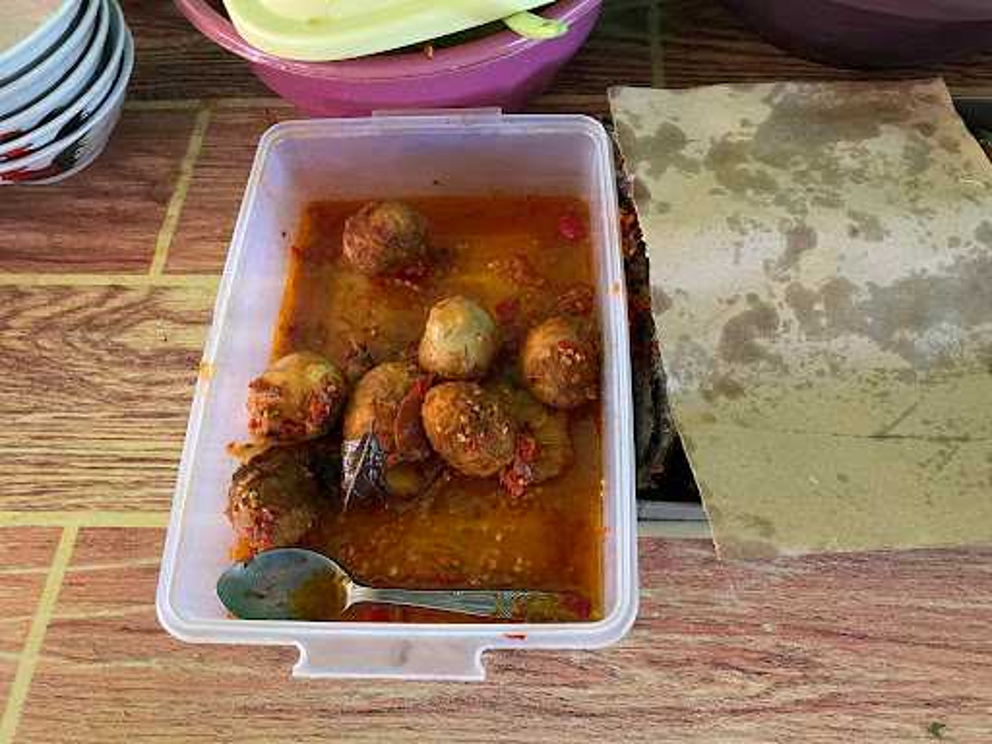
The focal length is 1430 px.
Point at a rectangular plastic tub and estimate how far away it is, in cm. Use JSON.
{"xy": [250, 338], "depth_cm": 70.0}
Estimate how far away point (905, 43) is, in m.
0.697
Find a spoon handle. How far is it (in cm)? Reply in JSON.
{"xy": [460, 601], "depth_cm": 61.2}
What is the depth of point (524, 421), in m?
0.656
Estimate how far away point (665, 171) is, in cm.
68.5
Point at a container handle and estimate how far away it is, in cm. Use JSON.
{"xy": [392, 657], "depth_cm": 59.9}
